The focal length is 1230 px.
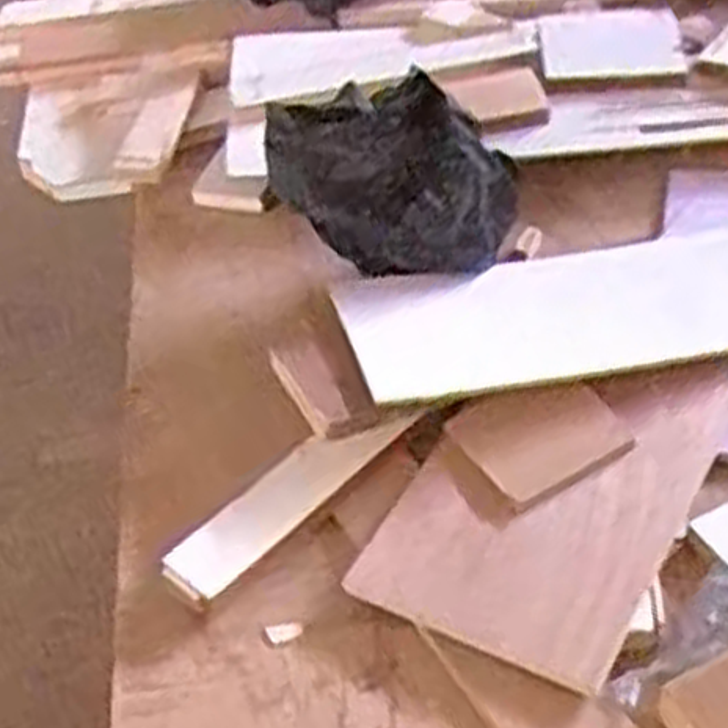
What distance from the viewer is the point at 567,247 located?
99.1 cm

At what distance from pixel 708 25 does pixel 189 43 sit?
1.764 feet

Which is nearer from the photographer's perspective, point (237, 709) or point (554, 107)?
point (237, 709)

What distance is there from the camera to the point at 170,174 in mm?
1154

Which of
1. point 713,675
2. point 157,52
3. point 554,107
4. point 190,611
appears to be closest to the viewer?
point 713,675

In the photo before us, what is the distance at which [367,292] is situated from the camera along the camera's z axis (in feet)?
3.061

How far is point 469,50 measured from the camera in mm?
1144

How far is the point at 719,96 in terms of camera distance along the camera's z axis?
108.3 cm

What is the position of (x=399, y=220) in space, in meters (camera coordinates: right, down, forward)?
(0.027, -0.109, 0.934)

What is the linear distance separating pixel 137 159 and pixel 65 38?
0.715 ft

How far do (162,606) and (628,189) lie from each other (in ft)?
1.703

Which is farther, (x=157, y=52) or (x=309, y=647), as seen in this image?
(x=157, y=52)

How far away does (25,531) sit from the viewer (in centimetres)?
181.2

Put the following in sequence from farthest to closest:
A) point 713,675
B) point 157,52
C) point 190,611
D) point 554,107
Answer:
point 157,52, point 554,107, point 190,611, point 713,675

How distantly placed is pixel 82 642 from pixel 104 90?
821 mm

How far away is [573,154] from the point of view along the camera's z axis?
1.030 meters

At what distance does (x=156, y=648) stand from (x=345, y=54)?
61.8cm

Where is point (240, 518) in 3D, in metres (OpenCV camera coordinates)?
(-0.082, 0.103, 0.820)

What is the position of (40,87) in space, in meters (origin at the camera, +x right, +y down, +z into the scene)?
(-0.340, -0.291, 1.295)

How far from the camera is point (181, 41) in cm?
131.3

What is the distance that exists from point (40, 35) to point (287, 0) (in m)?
0.263

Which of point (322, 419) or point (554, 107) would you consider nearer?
point (322, 419)

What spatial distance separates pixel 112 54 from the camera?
130.5 cm
